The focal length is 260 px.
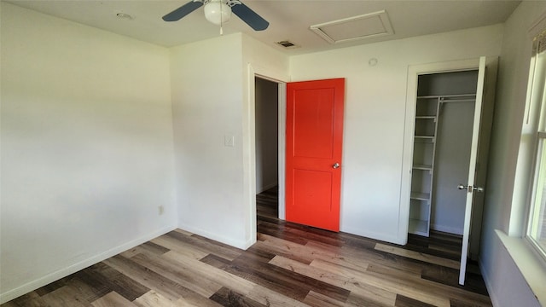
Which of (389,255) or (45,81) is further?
(389,255)

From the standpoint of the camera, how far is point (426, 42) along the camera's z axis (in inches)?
103

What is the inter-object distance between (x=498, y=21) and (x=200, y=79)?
2.91 meters

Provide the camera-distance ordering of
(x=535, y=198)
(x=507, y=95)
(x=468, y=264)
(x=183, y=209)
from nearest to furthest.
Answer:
1. (x=535, y=198)
2. (x=507, y=95)
3. (x=468, y=264)
4. (x=183, y=209)

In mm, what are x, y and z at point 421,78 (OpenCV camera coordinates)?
(1882, -960, 3252)

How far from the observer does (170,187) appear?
3.33 m

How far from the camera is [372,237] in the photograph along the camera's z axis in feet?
10.3

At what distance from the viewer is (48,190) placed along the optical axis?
223 cm

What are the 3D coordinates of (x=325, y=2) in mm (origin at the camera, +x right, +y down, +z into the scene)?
(388, -1119, 1890)

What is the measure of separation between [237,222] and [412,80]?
96.4 inches

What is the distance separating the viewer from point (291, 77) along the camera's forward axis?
3.42 metres

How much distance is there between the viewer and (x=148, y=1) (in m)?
1.88

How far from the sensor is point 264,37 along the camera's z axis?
8.75ft

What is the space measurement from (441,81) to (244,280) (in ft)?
10.5

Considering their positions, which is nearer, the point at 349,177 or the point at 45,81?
the point at 45,81

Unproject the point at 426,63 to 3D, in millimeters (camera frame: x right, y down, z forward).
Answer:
(1582, -930, 2643)

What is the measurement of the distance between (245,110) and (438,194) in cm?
274

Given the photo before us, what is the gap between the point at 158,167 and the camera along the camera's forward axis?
3154 millimetres

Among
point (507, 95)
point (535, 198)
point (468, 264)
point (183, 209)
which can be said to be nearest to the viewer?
point (535, 198)

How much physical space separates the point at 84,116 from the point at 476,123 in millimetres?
3413

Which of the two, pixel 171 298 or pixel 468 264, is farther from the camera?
pixel 468 264

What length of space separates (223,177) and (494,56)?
2916 millimetres

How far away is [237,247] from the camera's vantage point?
9.59ft
